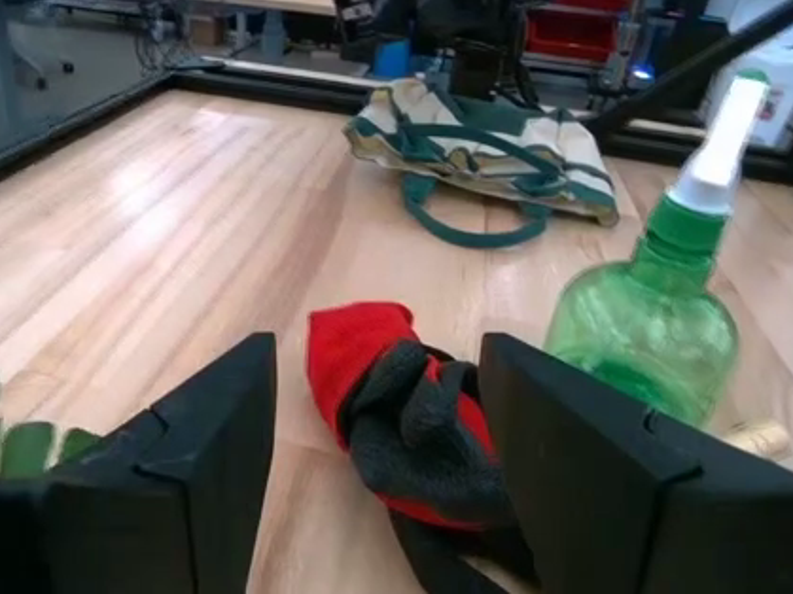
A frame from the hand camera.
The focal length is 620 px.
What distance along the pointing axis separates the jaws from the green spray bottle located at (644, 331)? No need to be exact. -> Around 16 centimetres
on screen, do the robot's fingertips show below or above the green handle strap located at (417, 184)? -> Below
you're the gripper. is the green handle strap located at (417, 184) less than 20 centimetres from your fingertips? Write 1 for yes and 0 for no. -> 0
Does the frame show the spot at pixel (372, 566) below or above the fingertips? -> Below
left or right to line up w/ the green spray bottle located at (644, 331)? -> Right
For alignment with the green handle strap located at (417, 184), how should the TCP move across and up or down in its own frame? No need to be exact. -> Right 7 centimetres and down 6 centimetres
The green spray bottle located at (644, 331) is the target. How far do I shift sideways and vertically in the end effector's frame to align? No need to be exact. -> Right 14 centimetres and down 7 centimetres
